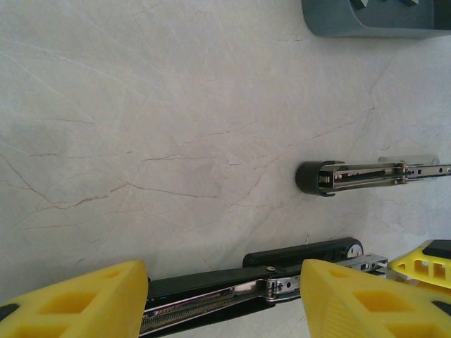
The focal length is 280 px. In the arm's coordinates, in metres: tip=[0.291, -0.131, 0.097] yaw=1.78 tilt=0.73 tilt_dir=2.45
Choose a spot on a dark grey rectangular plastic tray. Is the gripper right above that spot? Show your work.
Dark grey rectangular plastic tray: at (329, 17)
Spot straight below the gripper: (142, 228)
Offset right in the image ≈ 0.132 m
Offset up in the image ≈ 0.145 m
Image right, in the arm's axes = (cos(yaw), sin(yaw)) = (cos(1.78), sin(1.78)) = (-0.208, 0.978)
Image up, in the arm's axes = (-sin(yaw), cos(yaw)) = (-0.978, -0.208)
Move = offset right * image right + offset up * image up = 0.132 * (-0.208, 0.978) + 0.145 * (-0.978, -0.208) = (-0.169, 0.099) m
Target = tip + move = (0.291, -0.131) + (-0.169, 0.099) = (0.122, -0.032) m
Length of the move = sqrt((-0.169)^2 + 0.099^2) = 0.196 m
Lined up (within 0.02 m)? 0.196 >= 0.02, so no
